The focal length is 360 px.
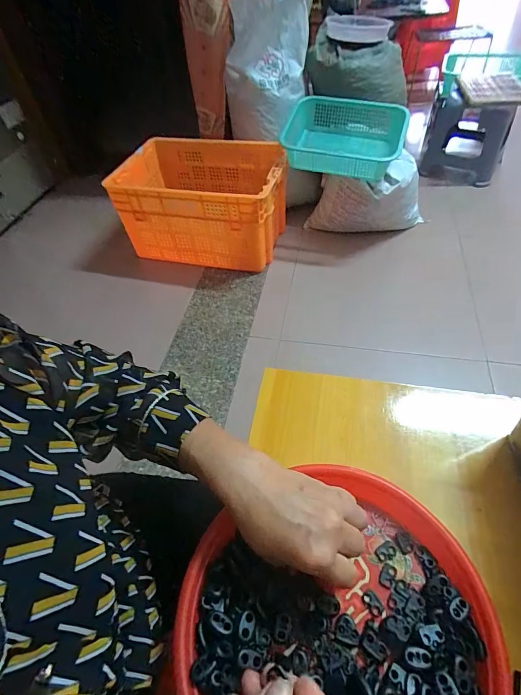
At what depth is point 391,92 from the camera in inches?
52.66

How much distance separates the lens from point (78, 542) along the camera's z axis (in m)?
0.232

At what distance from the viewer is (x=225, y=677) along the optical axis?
26.3cm

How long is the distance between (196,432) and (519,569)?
0.306 meters

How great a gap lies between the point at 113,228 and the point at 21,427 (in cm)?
170.1

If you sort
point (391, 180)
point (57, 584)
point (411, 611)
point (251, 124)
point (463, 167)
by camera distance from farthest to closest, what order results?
point (463, 167) → point (251, 124) → point (391, 180) → point (411, 611) → point (57, 584)

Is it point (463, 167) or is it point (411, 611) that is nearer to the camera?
point (411, 611)

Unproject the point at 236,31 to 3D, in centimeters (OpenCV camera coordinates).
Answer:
(-8.2, -107.5, 121.4)

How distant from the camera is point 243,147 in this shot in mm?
1368

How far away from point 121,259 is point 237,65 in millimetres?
955

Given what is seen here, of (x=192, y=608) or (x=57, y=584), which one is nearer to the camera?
(x=57, y=584)

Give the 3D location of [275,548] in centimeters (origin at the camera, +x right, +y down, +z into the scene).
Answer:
(1.1, 14.7, 26.0)

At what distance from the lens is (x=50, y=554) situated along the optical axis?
216 mm

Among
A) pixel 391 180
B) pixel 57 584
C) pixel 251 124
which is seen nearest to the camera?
pixel 57 584

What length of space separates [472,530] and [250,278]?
3.662 ft

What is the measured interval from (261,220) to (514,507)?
106.9cm

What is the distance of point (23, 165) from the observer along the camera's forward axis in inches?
65.78

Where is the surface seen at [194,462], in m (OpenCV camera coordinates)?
(-0.056, 0.098, 0.303)

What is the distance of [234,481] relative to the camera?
28.1 centimetres

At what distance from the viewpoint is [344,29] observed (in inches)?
49.80

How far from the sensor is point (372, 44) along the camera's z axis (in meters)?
1.221

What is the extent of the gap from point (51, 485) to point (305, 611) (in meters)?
0.223

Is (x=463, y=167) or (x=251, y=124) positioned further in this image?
(x=463, y=167)
